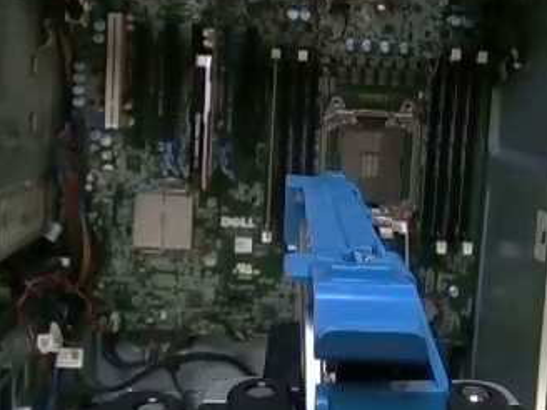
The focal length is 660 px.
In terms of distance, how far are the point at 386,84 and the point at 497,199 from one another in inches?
4.77

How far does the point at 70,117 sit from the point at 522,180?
1.084ft

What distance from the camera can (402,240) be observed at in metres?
0.523

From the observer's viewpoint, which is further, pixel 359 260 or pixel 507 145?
pixel 507 145

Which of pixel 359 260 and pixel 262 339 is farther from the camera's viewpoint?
pixel 262 339

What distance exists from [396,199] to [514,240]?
0.319ft

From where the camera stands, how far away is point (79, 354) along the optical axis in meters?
0.500

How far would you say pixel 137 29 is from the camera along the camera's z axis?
19.47 inches

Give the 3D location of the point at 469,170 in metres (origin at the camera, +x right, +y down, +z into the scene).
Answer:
(0.154, -0.027, 0.515)

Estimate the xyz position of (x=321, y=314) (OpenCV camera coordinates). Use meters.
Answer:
(0.008, 0.019, 0.115)

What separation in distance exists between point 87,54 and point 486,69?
304 mm

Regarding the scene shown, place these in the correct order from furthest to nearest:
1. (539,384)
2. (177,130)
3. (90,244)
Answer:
(177,130), (90,244), (539,384)

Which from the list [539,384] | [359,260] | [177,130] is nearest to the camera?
[359,260]

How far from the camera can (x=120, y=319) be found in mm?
540

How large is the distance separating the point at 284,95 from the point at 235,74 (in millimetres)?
40

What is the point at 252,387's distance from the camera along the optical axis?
0.125 m

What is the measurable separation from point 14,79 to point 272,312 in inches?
10.34

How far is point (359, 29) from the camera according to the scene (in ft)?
1.619

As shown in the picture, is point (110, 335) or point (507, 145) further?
point (110, 335)

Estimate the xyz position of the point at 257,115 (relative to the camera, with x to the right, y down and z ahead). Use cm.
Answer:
(-1.2, -6.9, 50.4)

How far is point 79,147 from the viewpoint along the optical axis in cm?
50.3

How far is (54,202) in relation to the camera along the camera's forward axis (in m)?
0.511

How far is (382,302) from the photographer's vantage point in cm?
11.8
